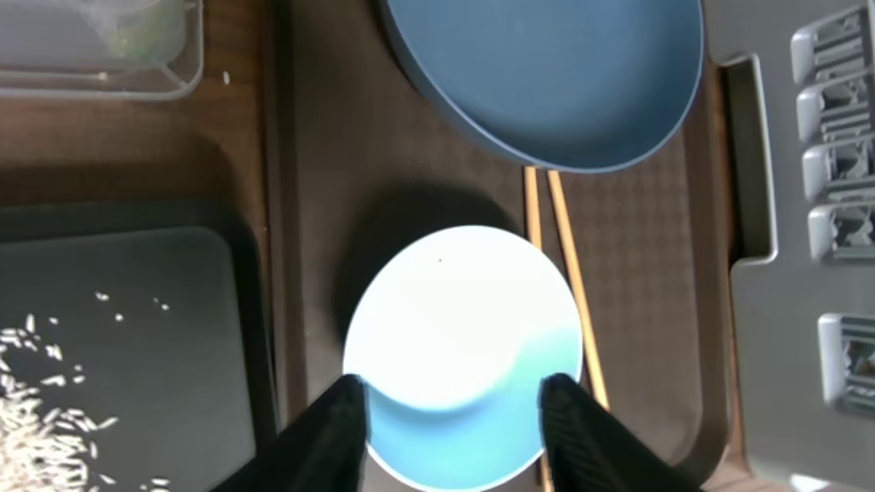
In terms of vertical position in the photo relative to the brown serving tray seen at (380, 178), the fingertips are further down.
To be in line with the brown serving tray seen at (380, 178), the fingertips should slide 4 cm left.
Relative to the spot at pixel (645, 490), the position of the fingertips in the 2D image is higher.
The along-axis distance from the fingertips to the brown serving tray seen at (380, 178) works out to 16 cm.
